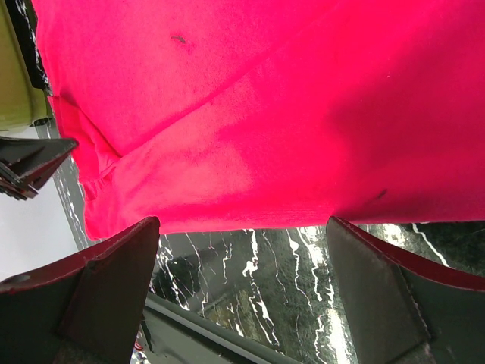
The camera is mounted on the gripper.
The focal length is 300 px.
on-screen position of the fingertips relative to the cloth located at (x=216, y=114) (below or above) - below
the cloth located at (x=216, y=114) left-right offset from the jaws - left by 1.9 centimeters
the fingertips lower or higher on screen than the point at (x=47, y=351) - higher
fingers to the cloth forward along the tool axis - 9.3 centimeters
